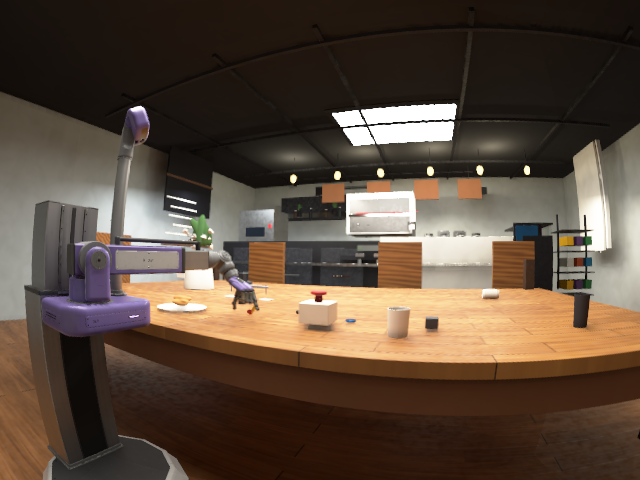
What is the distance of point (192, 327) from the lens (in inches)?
42.91

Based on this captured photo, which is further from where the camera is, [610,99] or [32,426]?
[610,99]

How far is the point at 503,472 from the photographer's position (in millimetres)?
1070

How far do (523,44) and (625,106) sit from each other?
96.63 inches

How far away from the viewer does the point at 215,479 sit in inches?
44.36

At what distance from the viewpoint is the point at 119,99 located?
369.3cm

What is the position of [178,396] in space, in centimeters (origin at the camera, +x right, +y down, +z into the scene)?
(-105.2, 116.4, 199.9)

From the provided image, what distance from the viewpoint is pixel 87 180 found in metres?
4.394

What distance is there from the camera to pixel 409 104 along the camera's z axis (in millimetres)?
4152

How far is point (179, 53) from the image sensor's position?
289.1cm

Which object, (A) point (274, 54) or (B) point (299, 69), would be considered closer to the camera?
(A) point (274, 54)

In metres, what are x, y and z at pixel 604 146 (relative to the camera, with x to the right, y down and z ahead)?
(5.707, -1.876, 4.346)

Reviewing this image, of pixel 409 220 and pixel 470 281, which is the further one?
pixel 409 220

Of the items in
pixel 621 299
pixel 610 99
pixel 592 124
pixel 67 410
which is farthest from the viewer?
pixel 621 299

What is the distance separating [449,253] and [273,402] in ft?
11.613

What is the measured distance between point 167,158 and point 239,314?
608.2 cm

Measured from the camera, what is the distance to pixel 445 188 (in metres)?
7.972

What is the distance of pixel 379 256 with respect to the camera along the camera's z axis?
3.413 meters

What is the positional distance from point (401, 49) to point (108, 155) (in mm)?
5143

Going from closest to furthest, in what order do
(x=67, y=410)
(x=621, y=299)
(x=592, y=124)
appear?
1. (x=67, y=410)
2. (x=592, y=124)
3. (x=621, y=299)

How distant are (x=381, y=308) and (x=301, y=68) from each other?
117.88 inches

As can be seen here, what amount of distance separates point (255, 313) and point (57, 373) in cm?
94.4

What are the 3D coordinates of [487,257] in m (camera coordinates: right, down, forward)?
(2.552, 0.267, 4.367)
